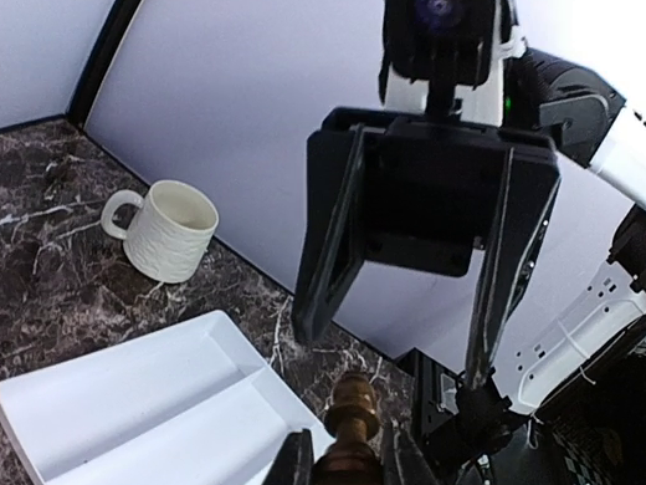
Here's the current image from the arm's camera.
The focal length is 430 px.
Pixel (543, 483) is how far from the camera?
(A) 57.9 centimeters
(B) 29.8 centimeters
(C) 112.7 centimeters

A

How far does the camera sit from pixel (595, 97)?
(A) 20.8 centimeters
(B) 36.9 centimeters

A

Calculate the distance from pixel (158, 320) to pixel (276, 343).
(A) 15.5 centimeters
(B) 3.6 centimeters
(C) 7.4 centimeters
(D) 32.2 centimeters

A

